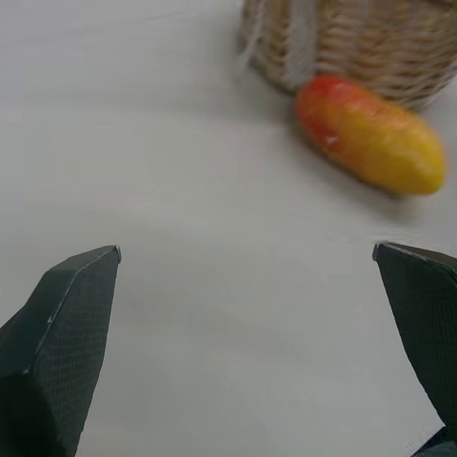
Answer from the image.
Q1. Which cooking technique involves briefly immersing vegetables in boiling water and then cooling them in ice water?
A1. Blanching.

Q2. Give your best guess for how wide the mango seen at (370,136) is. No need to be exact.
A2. 5 centimetres wide.

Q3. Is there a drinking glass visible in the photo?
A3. No, there is not.

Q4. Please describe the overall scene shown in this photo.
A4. The photo shows a pale, whitish surface viewed from between two dark gripper fingers at the left and right edges. Near the upper right lies an elongated red and yellow object resembling a mango, and part of a woven wicker container is visible behind it. The background objects appear somewhat blurred.

